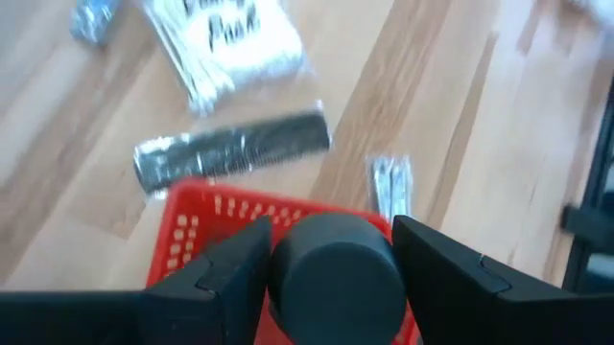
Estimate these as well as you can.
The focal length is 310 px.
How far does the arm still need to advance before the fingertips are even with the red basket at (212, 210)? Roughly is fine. 4 centimeters
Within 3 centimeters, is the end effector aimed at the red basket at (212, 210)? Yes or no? no
